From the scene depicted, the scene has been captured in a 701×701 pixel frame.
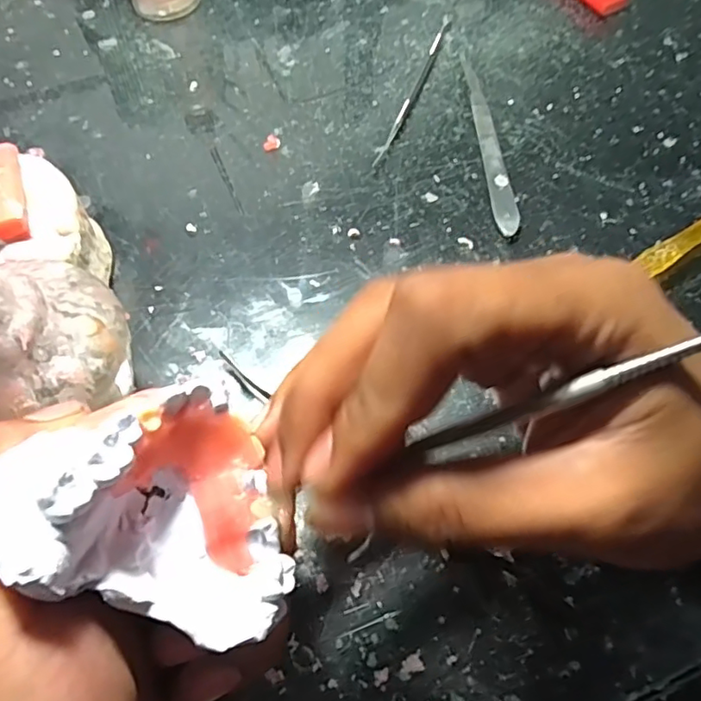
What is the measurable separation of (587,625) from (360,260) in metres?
0.18

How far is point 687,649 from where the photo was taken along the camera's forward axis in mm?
196

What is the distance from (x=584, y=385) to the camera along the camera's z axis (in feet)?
0.40

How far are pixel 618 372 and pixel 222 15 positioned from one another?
0.37 m

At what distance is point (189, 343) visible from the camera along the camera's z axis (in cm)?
25.7

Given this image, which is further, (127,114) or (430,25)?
(430,25)

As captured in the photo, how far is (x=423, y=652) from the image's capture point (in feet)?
0.64

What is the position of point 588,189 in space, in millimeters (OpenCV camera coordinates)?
(126, -85, 301)

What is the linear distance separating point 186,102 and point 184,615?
0.30 meters

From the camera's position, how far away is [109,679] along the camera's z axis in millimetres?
122

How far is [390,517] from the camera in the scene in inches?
4.93

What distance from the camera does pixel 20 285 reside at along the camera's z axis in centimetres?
18.9

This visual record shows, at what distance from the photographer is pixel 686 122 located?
32.2cm

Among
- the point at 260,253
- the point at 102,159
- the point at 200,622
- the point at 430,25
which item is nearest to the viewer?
the point at 200,622

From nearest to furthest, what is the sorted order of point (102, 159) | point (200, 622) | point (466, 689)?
point (200, 622) < point (466, 689) < point (102, 159)

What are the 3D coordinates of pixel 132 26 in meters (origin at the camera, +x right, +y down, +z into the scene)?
(-0.141, -0.209, 0.372)

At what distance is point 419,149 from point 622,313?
225mm

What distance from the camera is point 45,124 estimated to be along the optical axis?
0.33 metres

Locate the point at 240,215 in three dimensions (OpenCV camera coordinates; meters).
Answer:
(-0.057, -0.069, 0.294)

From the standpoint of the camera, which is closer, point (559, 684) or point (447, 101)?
point (559, 684)

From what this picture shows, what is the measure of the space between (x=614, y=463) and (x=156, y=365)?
0.634ft

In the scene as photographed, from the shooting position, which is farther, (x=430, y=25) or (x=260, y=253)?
(x=430, y=25)

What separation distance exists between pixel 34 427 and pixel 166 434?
31mm
